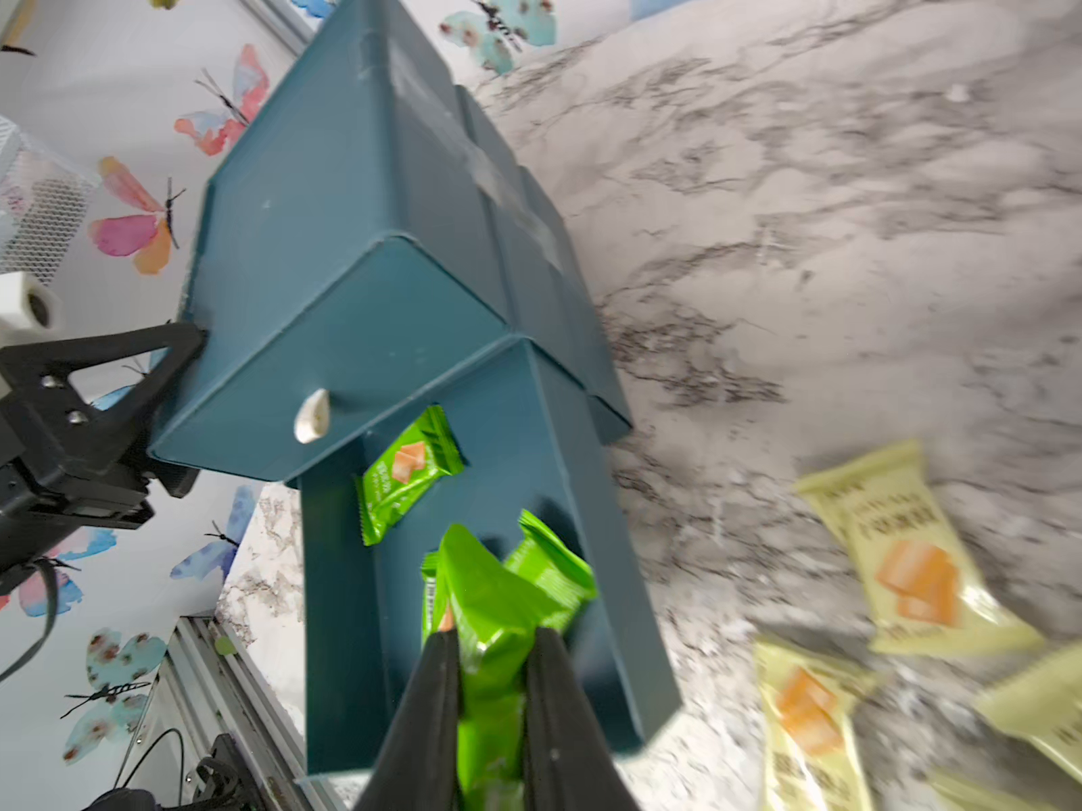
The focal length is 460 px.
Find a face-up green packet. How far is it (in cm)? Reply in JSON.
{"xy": [541, 561], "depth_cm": 22.6}
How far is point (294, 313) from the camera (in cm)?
17.7
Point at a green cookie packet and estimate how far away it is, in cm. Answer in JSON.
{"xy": [419, 457], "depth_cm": 29.6}
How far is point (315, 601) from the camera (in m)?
0.271
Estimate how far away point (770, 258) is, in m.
0.292
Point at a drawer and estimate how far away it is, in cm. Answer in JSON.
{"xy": [397, 325], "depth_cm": 18.5}
